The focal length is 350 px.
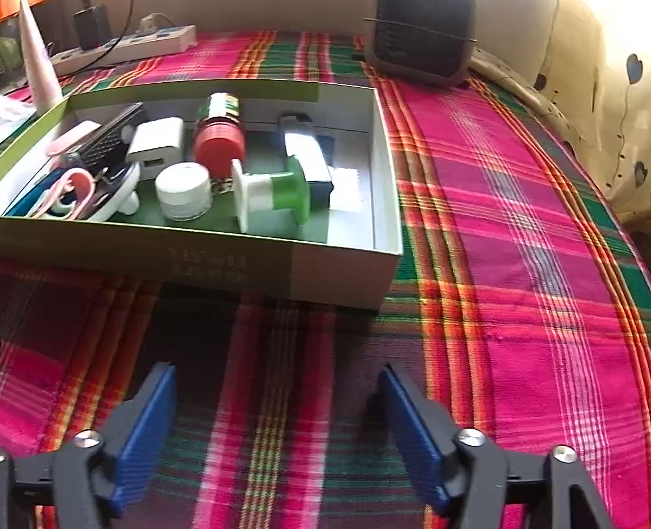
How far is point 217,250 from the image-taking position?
11.8 cm

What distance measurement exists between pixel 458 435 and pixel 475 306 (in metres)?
0.087

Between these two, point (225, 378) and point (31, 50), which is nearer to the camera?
point (225, 378)

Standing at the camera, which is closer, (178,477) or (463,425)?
(178,477)

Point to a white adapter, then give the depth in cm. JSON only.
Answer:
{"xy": [157, 146], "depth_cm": 17.1}

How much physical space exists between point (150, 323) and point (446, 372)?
0.398ft

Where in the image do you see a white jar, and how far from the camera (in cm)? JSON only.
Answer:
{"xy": [183, 191], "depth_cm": 15.1}

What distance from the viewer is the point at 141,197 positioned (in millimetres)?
173

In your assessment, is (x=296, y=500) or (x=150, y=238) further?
(x=150, y=238)

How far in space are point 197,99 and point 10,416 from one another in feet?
0.734

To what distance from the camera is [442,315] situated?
0.478ft

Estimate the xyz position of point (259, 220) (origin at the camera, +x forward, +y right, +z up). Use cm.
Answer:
(16.9, -3.2, 2.2)

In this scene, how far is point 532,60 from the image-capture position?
420 millimetres

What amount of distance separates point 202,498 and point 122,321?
8.0cm

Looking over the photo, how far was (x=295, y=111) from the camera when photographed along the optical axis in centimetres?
22.2

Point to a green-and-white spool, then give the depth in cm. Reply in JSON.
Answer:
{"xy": [273, 194], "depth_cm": 14.9}

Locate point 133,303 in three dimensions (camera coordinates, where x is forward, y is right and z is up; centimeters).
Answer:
(13.3, -8.2, -1.6)

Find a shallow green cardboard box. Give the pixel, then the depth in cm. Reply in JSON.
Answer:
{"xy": [188, 256], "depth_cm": 12.3}

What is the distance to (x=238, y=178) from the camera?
140 millimetres

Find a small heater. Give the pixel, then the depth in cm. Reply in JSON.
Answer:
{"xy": [423, 33], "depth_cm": 29.2}

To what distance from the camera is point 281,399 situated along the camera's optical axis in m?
0.116

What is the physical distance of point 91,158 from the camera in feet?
0.545

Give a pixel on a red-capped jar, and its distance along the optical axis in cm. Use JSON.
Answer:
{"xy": [220, 137], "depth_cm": 16.6}
